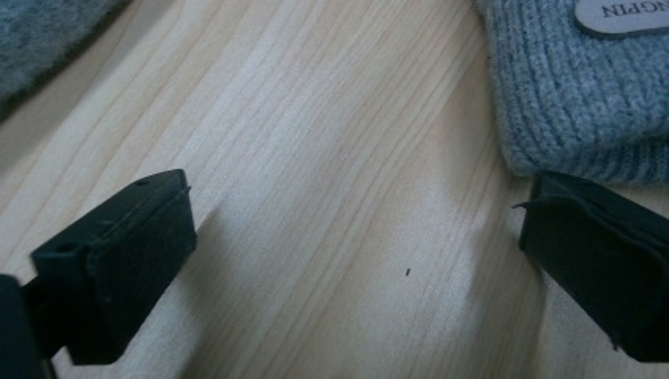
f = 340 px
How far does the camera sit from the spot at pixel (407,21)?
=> About 0.127 metres
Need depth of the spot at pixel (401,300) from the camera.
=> About 0.090 metres
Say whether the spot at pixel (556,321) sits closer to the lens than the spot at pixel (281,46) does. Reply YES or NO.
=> YES
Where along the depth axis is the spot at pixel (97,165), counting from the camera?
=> About 0.104 metres
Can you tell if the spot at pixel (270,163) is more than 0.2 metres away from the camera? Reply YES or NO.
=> NO
